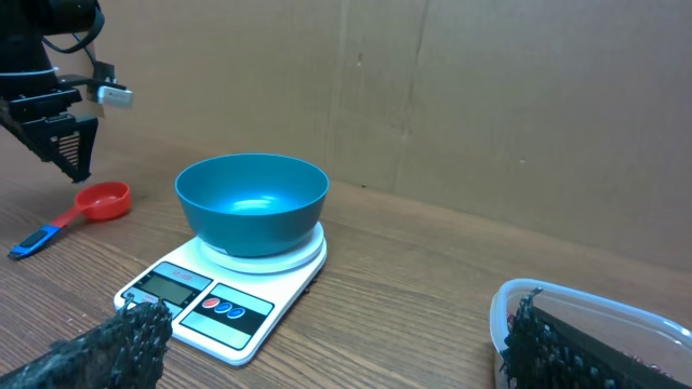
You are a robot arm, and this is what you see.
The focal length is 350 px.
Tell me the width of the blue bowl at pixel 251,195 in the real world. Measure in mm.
138 millimetres or so.
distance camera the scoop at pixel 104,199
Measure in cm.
About 49.0 centimetres.
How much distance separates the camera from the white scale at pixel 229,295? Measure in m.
0.340 metres from the camera.
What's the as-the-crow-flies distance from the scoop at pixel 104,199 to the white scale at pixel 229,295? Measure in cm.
Estimated: 28.6 centimetres.
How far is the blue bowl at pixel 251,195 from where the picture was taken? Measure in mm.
Its depth is about 459 millimetres.
